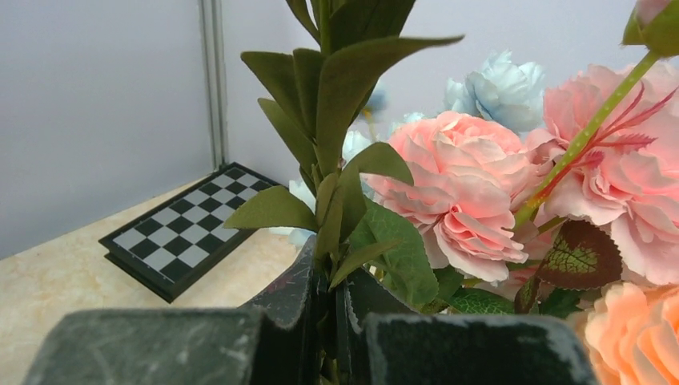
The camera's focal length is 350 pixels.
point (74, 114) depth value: 580 millimeters
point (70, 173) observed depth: 618 millimeters
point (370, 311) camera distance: 74 millimeters
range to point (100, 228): 624 millimeters
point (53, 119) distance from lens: 559 millimeters
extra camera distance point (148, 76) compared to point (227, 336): 610 millimeters
